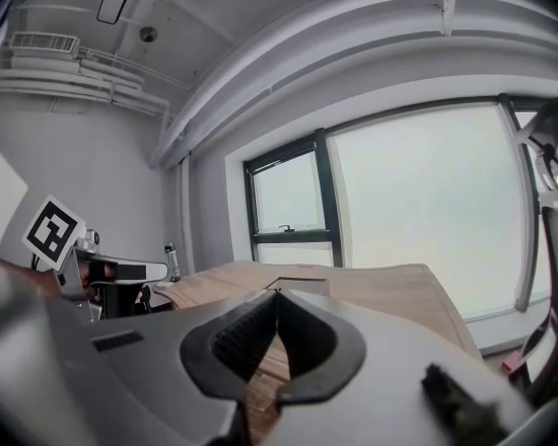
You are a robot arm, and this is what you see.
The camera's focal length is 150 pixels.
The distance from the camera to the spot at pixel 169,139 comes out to 125 centimeters.
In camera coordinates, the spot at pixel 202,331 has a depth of 5 centimeters.
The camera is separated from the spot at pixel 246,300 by 9 centimeters.
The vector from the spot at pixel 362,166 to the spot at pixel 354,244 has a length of 64 centimeters.
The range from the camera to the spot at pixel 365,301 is 47 centimeters.
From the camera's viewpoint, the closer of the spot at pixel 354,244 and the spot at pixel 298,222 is the spot at pixel 354,244.
